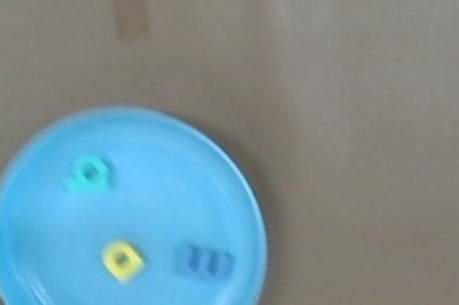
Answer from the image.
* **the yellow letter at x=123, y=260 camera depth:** 56 centimetres
